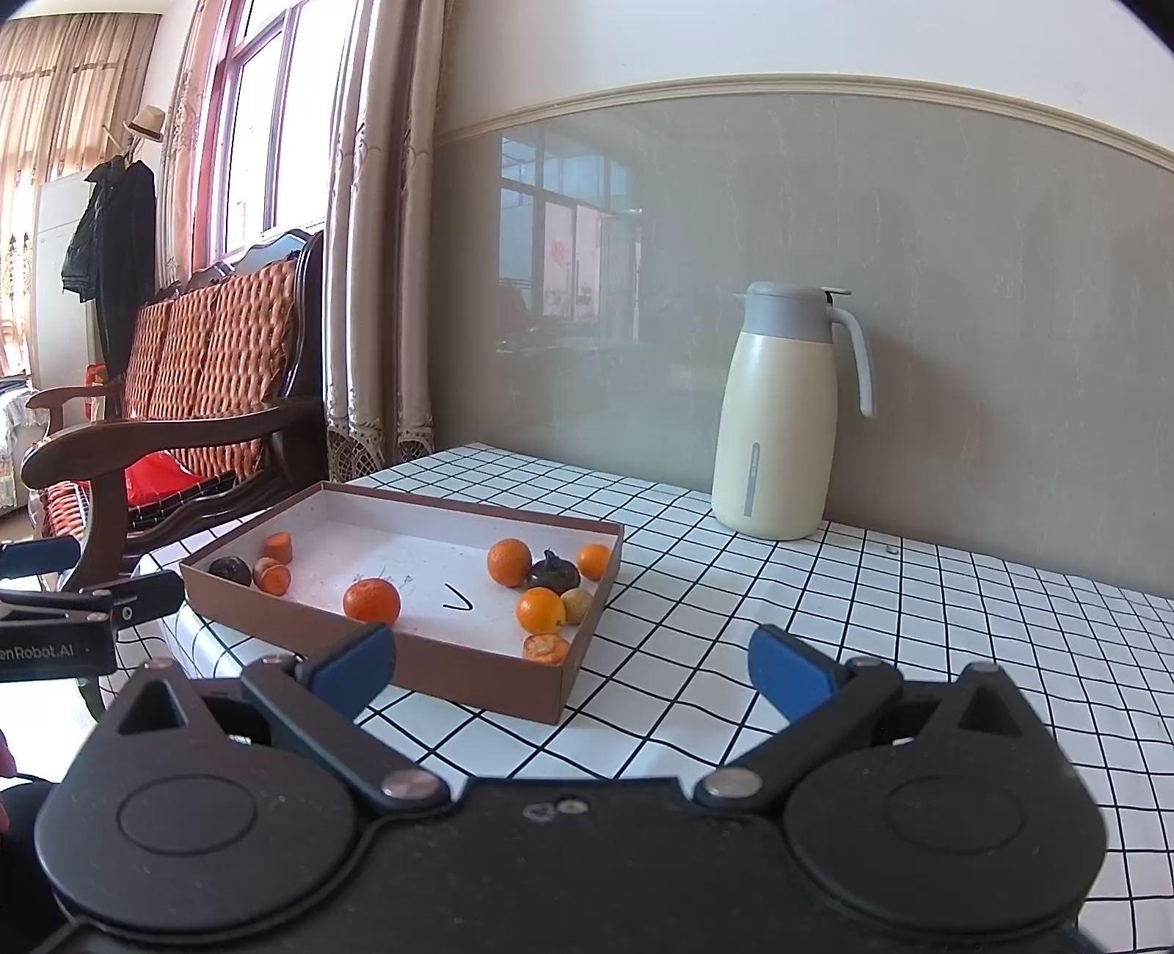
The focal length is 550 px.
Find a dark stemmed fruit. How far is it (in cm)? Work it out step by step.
Pixel: (555, 573)
Opposite edges: (531, 567), (580, 578)
Apparent size = √((580 - 531)² + (578 - 567)²) = 50 px
Real size ≈ 4.2 cm
Depth = focal length · real size / apparent size = 550 · 4.2 / 50 = 46.2 cm
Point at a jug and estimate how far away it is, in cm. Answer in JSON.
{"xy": [778, 419], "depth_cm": 53.6}
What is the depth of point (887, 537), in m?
0.591
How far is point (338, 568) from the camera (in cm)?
47.4
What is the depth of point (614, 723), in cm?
31.8
